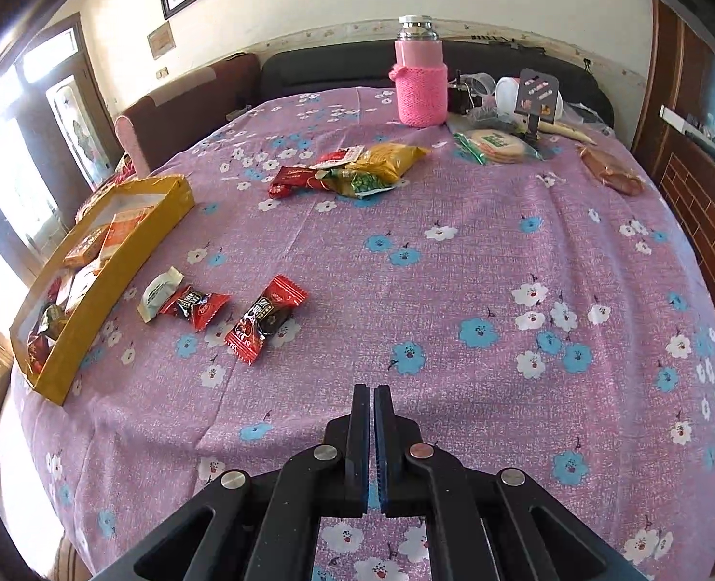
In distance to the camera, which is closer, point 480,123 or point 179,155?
point 480,123

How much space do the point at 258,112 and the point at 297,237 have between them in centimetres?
53.7

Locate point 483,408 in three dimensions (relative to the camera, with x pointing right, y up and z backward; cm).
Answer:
(7.0, -6.5, -14.5)

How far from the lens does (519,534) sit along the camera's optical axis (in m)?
0.04

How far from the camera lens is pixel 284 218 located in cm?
28.3

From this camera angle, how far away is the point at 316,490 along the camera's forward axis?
0.06 meters

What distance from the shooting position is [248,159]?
38.3 cm

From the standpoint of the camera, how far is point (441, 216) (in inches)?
10.12

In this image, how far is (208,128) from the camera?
1.30 meters

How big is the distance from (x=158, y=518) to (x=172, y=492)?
0.97 inches

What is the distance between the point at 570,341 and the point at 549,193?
0.603 ft

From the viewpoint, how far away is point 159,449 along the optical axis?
0.14 m

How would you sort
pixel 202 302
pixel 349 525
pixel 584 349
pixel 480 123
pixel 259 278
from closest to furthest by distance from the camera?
1. pixel 349 525
2. pixel 584 349
3. pixel 202 302
4. pixel 259 278
5. pixel 480 123

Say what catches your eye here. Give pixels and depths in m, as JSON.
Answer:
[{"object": "white candy", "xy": [160, 292], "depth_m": 0.223}, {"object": "purple floral tablecloth", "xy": [457, 274], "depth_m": 0.211}, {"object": "wrapped flatbread", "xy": [498, 146], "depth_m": 0.314}, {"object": "pink bottle", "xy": [420, 84], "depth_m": 0.343}, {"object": "red candy", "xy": [195, 302], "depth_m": 0.208}, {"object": "yellow cardboard tray", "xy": [133, 236], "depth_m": 0.254}]

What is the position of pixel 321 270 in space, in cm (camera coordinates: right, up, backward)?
(-2.8, 1.5, -23.0)

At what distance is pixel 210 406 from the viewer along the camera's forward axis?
16.7 cm

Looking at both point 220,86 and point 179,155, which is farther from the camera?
point 220,86

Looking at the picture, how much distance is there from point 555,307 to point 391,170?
0.642ft
